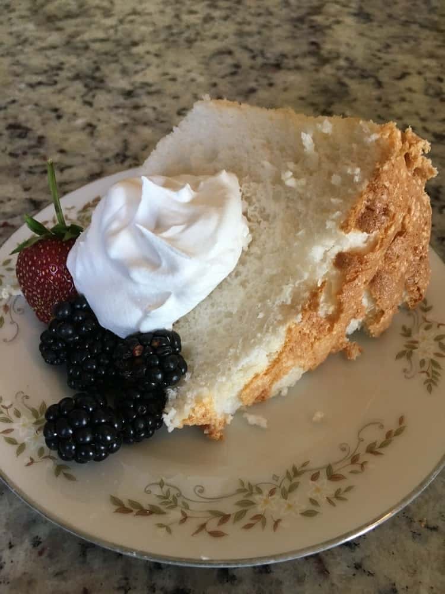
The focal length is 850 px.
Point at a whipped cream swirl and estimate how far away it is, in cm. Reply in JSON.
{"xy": [158, 249], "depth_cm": 26.2}
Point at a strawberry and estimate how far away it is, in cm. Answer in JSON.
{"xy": [47, 259], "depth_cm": 28.2}
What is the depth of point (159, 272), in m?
0.26
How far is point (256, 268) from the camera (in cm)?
28.4
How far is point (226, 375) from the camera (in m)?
0.27
